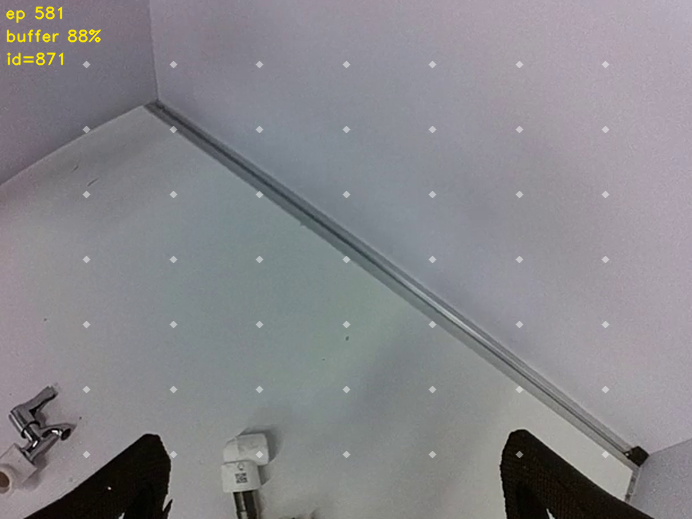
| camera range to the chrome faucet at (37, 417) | 0.324 m |
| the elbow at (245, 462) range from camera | 0.355 m |
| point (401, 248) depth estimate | 0.546 m |
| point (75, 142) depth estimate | 0.606 m |
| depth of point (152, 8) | 0.574 m |
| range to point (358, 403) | 0.425 m |
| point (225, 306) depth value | 0.469 m |
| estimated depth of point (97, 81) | 0.589 m |
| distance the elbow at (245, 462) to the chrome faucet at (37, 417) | 0.253 m |
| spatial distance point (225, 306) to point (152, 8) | 0.589 m |
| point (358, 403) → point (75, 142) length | 0.689 m |
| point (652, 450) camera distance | 0.422 m |
